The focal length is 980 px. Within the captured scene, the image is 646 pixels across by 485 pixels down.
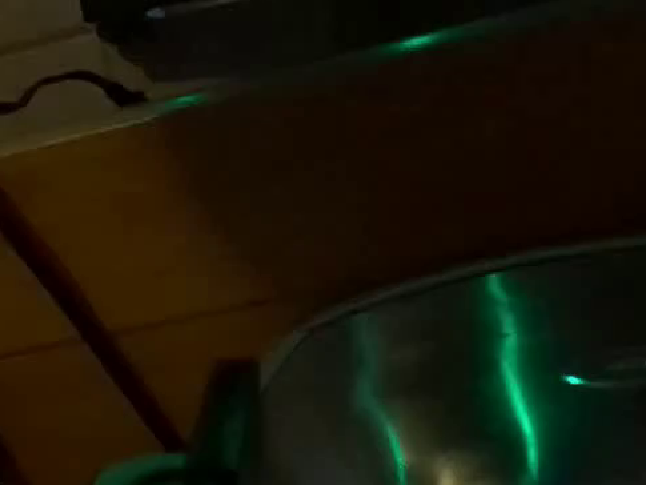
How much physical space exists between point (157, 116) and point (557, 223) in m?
0.159

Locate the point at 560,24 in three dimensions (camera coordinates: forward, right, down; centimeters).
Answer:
(35.5, 8.6, -7.9)

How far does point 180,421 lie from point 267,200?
0.100 meters

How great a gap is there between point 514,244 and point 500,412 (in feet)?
0.211

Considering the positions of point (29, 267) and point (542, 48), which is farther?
point (29, 267)

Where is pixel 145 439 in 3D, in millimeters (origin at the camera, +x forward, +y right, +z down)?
(407, -74, 82)

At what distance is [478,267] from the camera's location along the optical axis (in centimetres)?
36.3

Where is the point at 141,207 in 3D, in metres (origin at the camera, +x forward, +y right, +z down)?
(0.391, -0.072, -0.014)

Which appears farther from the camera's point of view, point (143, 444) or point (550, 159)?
point (143, 444)

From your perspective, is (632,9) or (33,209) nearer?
(632,9)

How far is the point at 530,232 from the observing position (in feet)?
1.209

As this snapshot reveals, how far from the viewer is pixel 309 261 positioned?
0.384 metres

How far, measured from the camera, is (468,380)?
36.9 cm

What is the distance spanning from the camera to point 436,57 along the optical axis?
0.365 metres

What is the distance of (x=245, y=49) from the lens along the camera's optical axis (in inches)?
41.18

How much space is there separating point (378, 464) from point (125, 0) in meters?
0.787

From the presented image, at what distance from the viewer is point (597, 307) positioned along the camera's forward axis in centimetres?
35.6

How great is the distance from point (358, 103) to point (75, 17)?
883mm

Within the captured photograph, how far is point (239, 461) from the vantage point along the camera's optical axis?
130mm

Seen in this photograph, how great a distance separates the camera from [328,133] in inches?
14.74

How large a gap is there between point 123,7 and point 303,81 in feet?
2.392
